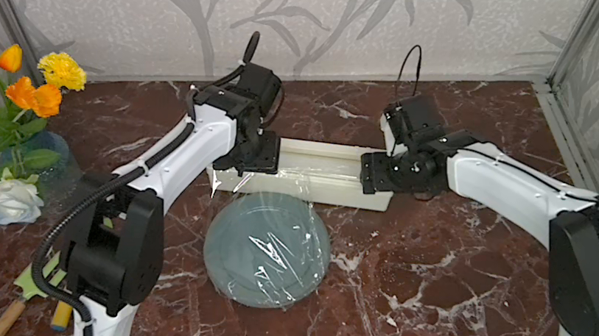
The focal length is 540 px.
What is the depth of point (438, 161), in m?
0.692
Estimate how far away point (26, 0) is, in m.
1.102
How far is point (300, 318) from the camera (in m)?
0.888
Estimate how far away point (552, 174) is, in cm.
107.6
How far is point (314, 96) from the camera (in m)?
1.206
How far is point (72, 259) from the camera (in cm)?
56.5
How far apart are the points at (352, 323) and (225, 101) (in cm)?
43.5
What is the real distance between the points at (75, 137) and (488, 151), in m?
0.830
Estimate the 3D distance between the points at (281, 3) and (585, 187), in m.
0.715
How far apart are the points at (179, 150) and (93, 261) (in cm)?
15.0
